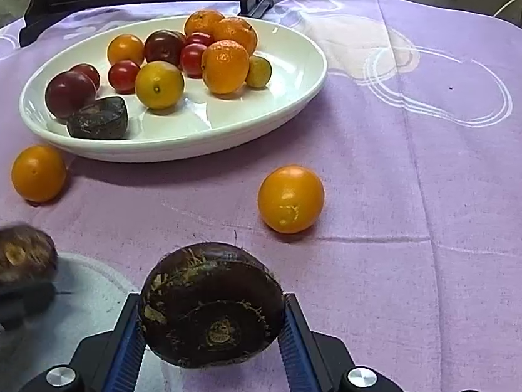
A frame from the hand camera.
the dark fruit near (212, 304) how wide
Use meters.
About 0.040 m across.

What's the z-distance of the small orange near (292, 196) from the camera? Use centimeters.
The depth is 18.9 cm.

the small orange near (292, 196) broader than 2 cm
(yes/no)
Yes.

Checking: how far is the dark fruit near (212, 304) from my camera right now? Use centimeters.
The dark fruit near (212, 304) sits about 9.9 cm away.

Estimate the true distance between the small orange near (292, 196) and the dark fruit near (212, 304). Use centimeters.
Estimated: 10.3 cm.

